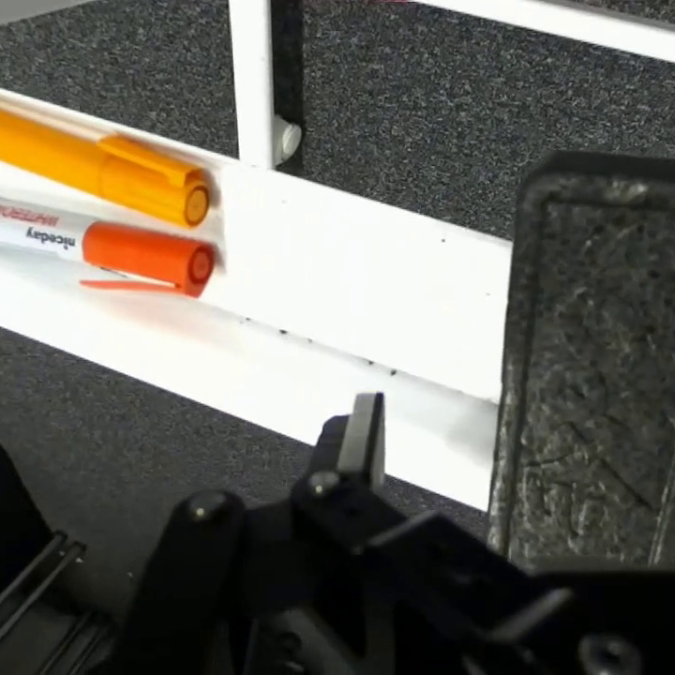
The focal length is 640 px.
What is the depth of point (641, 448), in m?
0.152
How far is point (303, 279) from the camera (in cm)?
21.3
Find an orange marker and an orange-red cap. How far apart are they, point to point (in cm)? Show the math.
Orange marker: at (40, 144), depth ≈ 20.6 cm
Orange-red cap: at (140, 251), depth ≈ 21.6 cm
Difference in the image plane ≈ 4.3 cm
Depth difference = 21.6 - 20.6 = 1.0 cm
Distance = sqrt(difference in the image plane^2 + depth difference^2) = sqrt(4.3^2 + 1.0^2) = 4.4 cm
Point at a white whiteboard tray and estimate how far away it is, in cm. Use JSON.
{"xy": [366, 253], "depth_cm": 19.7}
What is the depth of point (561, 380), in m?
0.149
